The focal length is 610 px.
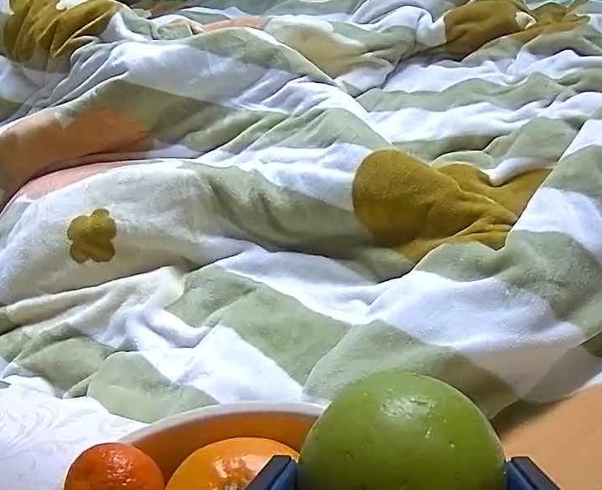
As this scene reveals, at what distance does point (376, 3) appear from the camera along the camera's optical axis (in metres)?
0.95

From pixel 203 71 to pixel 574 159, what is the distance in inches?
19.02

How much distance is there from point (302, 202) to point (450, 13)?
0.47m

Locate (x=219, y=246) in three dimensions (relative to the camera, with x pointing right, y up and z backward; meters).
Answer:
(-0.083, -0.001, -0.630)

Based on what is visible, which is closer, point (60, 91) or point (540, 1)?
point (60, 91)

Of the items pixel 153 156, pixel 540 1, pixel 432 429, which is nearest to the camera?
pixel 432 429

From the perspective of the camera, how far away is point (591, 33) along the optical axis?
0.77 metres

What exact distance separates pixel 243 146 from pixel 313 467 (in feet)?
2.09

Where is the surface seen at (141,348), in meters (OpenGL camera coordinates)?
(-0.150, -0.093, -0.559)

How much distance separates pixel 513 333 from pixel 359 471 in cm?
31.0

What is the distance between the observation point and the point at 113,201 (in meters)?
0.67

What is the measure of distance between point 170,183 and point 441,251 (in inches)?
12.36

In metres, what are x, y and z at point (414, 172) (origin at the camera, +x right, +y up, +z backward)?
(0.105, 0.069, -0.573)

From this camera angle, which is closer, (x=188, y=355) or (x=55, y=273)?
(x=188, y=355)

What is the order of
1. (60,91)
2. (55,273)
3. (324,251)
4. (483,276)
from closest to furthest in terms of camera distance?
(483,276) → (324,251) → (55,273) → (60,91)

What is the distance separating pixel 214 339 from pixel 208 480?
13.63 inches

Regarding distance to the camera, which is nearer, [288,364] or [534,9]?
[288,364]

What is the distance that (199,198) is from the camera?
64.6 cm

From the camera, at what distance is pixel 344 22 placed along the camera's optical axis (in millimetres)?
963

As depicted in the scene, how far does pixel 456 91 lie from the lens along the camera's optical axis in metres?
0.78

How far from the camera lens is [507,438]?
0.39 metres

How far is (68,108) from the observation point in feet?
2.62

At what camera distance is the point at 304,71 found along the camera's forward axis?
0.78m
